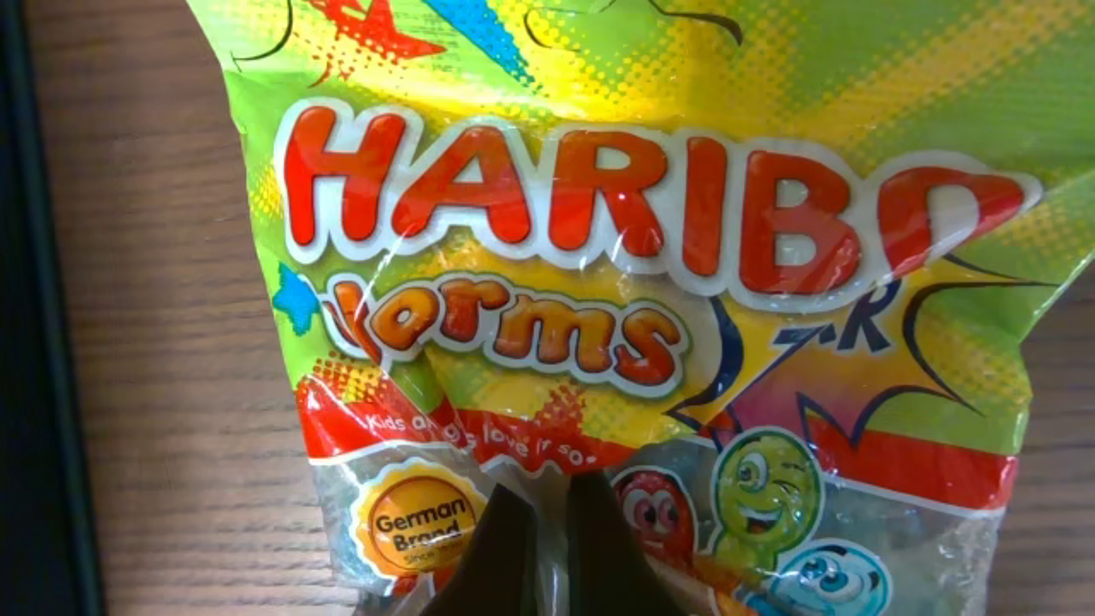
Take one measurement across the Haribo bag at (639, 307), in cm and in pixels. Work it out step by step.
Physical span ≈ 12.9 cm
Edge pixels: (272, 307), (1046, 307)
Apparent span = 1046 − 272 = 774 px
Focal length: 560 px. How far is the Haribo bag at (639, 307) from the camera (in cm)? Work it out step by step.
Depth = focal length × physical span / apparent span = 560 × 12.9 / 774 = 9.3 cm
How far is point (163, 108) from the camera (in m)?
0.11
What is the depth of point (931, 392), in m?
0.09
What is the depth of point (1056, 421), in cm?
10.3
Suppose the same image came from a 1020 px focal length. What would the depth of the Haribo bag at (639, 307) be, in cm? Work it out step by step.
Depth = focal length × physical span / apparent span = 1020 × 12.9 / 774 = 17.0 cm
